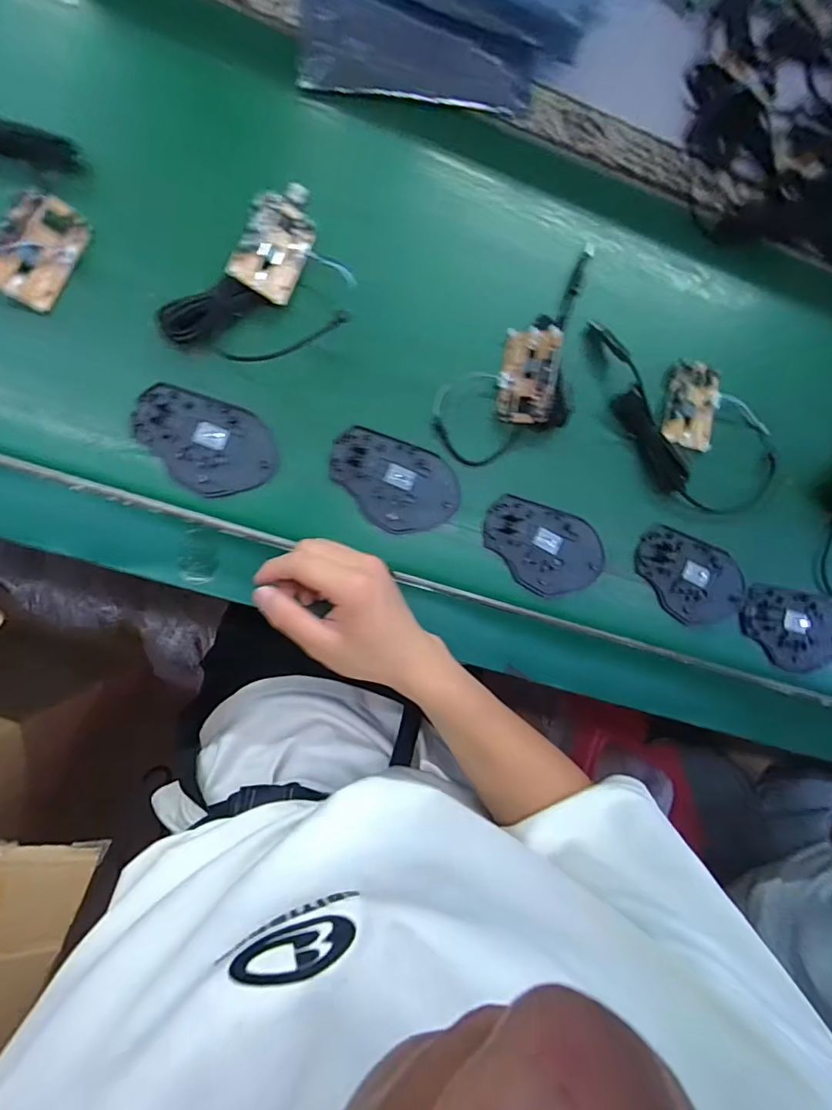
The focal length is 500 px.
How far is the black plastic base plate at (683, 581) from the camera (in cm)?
44.7
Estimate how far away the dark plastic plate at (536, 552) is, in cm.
43.0
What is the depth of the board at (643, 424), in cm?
44.7
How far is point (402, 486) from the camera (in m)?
0.410
